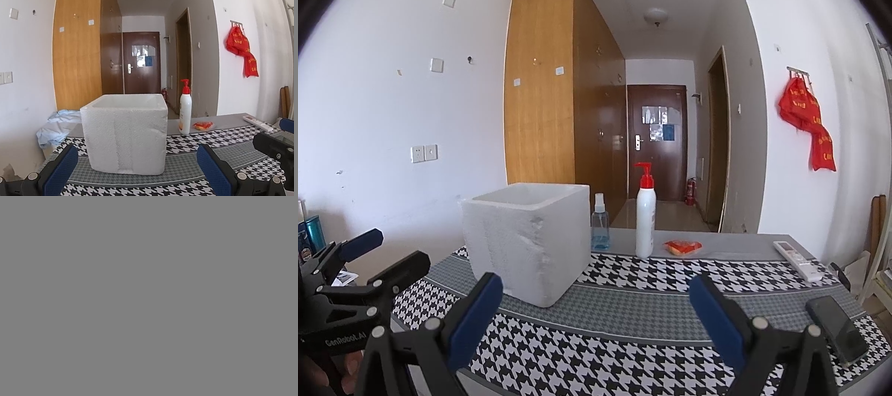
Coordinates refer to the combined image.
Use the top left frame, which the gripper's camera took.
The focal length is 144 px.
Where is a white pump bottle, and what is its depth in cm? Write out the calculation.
Location: (185, 112)
Endpoints: (184, 135), (187, 78)
Span in pixels = sqrt((187 - 184)^2 + (135 - 78)^2) = 57 px
Real span ≈ 20.2 cm
Depth = focal length * real span / span in pixels = 144 * 20.2 / 57 = 51.0 cm
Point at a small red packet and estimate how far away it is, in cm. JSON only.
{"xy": [203, 125], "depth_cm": 51.6}
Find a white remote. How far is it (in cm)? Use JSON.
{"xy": [257, 122], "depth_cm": 47.8}
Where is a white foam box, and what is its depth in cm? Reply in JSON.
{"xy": [125, 134], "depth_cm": 28.0}
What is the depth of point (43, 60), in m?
1.214
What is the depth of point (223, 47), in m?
1.268
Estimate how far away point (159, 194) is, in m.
0.242
